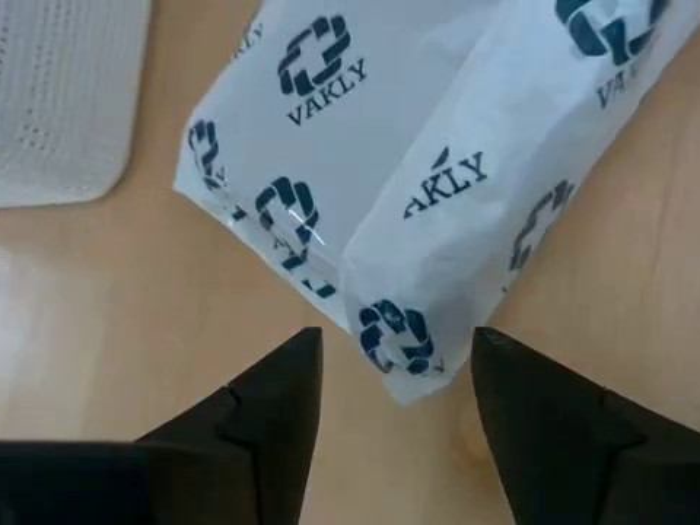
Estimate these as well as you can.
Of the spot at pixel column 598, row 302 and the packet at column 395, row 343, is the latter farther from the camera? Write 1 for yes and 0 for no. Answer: 0
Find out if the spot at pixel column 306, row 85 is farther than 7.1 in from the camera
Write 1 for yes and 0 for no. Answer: 0
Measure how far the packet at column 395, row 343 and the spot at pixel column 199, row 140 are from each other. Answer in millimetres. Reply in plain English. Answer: In the real scene, the packet at column 395, row 343 and the spot at pixel column 199, row 140 are separated by 84 mm, point to point.
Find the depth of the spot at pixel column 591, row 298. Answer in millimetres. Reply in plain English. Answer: The range from the camera to the spot at pixel column 591, row 298 is 129 mm.
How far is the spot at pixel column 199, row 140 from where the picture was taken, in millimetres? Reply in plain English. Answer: The distance between the lens and the spot at pixel column 199, row 140 is 138 mm.
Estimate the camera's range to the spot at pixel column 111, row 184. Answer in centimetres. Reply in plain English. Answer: The spot at pixel column 111, row 184 sits 19.8 cm from the camera.
